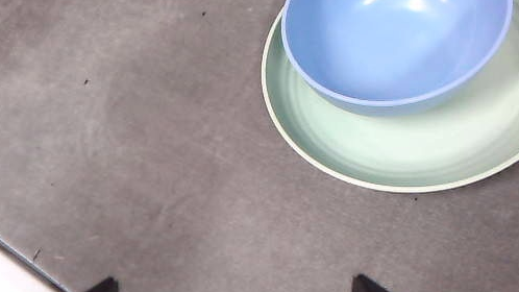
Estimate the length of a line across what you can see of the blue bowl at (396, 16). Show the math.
Physical span ≈ 13.6 cm
Edge pixels: (282, 22), (510, 22)
Span in pixels = 510 - 282 = 228 px
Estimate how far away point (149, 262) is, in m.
0.348
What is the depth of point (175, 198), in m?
0.360
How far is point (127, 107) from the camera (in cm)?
40.4
